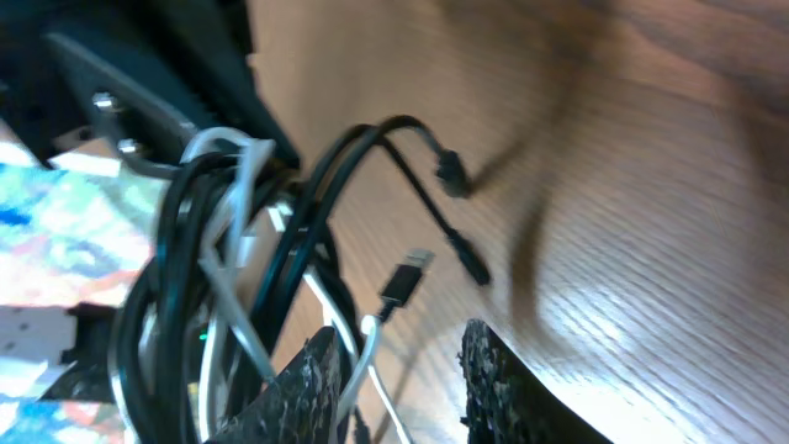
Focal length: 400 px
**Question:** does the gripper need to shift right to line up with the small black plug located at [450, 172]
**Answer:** Yes

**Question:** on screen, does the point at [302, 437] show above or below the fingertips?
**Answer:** Below

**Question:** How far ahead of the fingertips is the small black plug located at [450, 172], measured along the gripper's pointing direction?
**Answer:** 0.134 m

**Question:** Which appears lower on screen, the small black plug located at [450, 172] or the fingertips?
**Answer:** The fingertips

